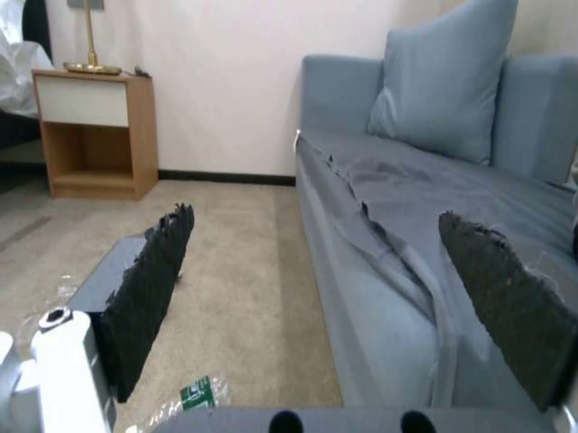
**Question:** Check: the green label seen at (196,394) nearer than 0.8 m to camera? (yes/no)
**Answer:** Yes.

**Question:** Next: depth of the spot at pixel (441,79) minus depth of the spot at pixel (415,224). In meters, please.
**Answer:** 0.64 m.

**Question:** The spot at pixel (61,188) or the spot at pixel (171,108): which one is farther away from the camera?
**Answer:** The spot at pixel (171,108).

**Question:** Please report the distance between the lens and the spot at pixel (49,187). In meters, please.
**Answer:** 1.39 m.

